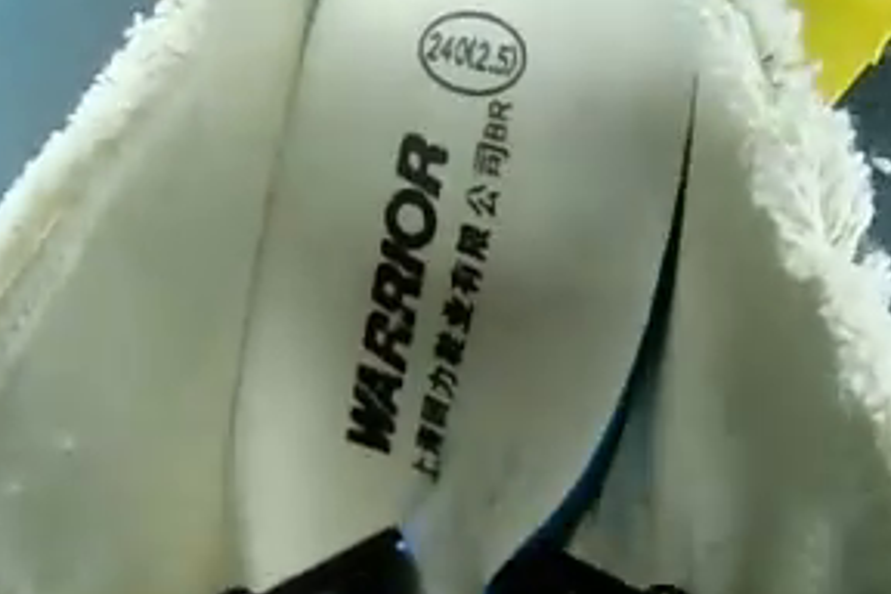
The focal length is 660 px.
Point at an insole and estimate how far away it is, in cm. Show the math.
Pixel: (484, 140)
Endpoints: (253, 296), (626, 385)
Span in pixels = √((626 - 253)² + (385 - 296)²) = 383 px
Actual span ≈ 5.4 cm
Depth = focal length · actual span / span in pixels = 660 · 5.4 / 383 = 9.3 cm
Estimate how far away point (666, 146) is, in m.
0.078
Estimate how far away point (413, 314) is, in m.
0.091
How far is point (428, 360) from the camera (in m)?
0.092
